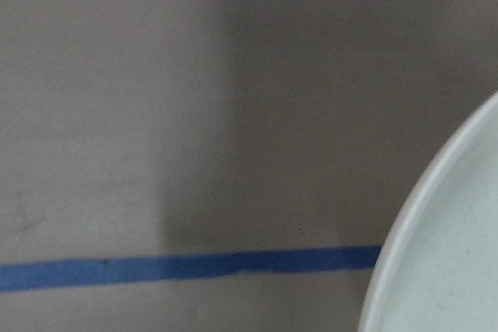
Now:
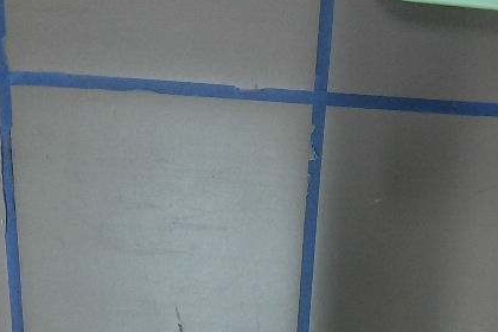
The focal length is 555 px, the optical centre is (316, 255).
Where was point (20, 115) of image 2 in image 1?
out of view
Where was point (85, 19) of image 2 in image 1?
[132, 152]
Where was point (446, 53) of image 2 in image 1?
out of view
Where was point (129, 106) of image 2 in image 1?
[224, 300]
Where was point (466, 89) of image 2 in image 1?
out of view
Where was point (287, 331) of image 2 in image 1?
out of view
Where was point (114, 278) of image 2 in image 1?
out of view
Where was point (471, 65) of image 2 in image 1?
out of view
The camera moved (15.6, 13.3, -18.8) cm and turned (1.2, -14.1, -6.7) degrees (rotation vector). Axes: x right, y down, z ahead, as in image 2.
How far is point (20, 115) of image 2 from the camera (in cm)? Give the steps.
Match in image 1: out of view, so can't triangulate
Depth by eye ≈ 41.9 cm
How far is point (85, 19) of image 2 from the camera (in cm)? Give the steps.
Match in image 1: (132, 152)
Lens distortion: small
Without the rotation = (132, 152) rotated by (-1.2, 14.1, 6.7) degrees = (287, 156)
Disparity in x = 287 - 85 = 202 px
Pixels from centre = 287 - 316 = -29 px
Depth = (focal length * move right - pixels from centre * move ahead) / disparity = (555 * 15.6 - (-29) * (-18.8)) / 202 = (8658 - 545.2) / 202 = 8112.8 / 202 = 40.2 cm
